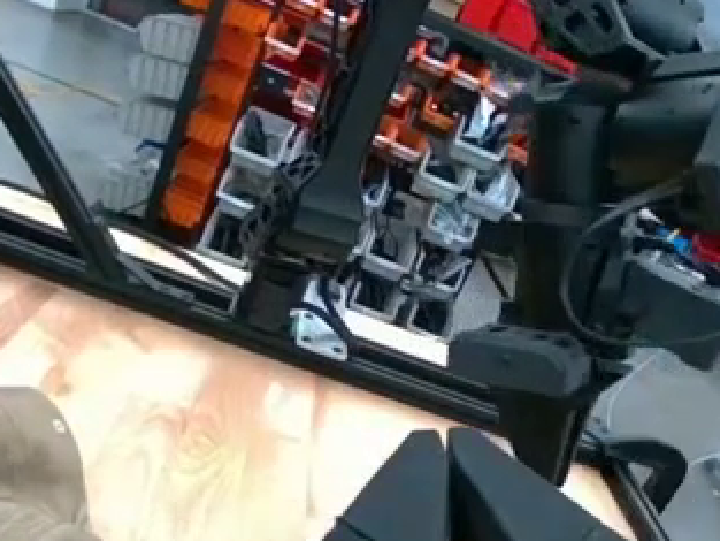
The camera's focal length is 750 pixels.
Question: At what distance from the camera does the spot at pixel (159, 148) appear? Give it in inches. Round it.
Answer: Around 112 inches.

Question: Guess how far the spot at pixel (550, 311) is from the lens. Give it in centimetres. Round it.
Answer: Somewhere near 37 centimetres.

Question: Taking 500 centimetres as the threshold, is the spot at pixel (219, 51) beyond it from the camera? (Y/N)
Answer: N

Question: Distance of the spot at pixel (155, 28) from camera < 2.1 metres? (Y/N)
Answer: N

